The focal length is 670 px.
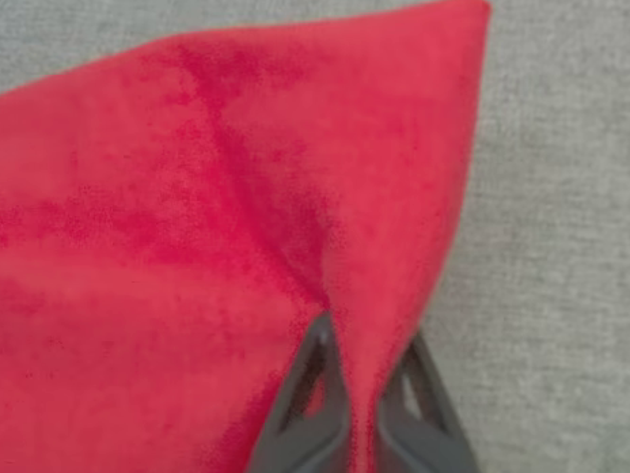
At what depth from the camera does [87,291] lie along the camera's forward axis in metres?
0.119

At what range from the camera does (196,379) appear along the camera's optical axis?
0.362ft

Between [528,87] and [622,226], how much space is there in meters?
0.039

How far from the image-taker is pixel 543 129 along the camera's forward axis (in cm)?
13.8

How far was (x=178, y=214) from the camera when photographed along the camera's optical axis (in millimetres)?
122

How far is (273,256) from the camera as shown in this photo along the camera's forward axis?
0.119 meters

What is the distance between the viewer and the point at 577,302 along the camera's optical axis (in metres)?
0.117

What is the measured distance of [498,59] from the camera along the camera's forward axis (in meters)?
0.150

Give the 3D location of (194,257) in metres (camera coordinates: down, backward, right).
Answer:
(0.004, -0.123, -0.021)

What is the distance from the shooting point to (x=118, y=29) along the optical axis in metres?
0.175

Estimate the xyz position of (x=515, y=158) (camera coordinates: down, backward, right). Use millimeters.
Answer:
(-16, -135, 41)

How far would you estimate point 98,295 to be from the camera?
0.118m

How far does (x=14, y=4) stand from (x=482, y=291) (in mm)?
146

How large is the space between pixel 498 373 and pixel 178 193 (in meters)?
0.064

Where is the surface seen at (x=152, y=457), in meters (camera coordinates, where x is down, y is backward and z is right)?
(0.035, -0.106, -0.026)

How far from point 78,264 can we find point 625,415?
100 mm
